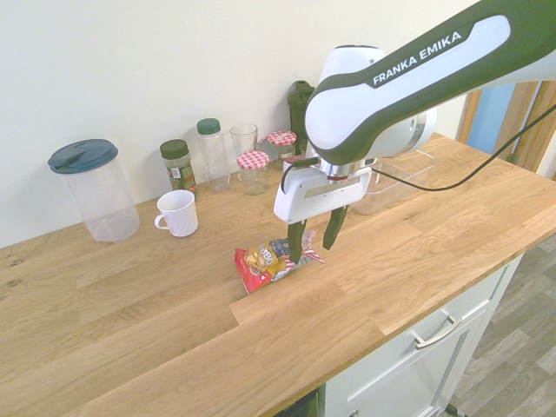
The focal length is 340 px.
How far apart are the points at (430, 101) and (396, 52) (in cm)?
5.7
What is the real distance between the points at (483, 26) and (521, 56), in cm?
3.7
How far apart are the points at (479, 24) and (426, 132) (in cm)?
17.0
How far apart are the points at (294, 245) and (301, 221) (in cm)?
5.5
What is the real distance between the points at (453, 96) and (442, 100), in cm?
0.9
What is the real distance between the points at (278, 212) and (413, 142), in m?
0.214
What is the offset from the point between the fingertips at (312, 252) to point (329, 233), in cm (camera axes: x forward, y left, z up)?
1.1, -3.4, 3.5
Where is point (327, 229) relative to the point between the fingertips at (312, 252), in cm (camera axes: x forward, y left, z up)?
1.3, -3.1, 4.1
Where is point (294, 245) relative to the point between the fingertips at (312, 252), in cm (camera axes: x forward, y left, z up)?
-4.8, 3.6, 1.8
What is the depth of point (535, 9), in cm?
23.9
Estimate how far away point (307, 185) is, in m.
0.507
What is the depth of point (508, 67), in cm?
26.1
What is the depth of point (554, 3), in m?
0.233
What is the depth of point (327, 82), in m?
0.374
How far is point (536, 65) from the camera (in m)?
0.259
